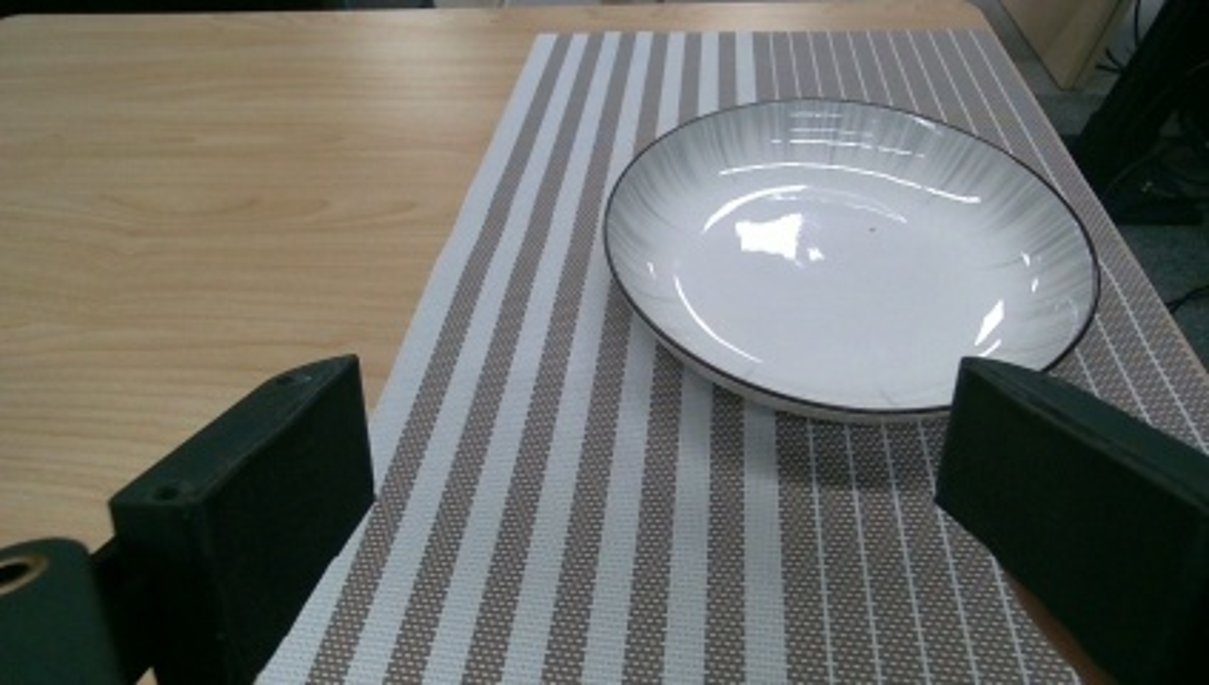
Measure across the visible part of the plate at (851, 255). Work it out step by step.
Real span ≈ 17.6 cm
Edge pixels: (606, 239), (1095, 276)
Span in pixels = √((1095 − 606)² + (276 − 239)²) = 490 px
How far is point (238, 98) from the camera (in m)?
0.414
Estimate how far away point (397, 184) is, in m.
0.336
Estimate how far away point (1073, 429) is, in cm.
7.0
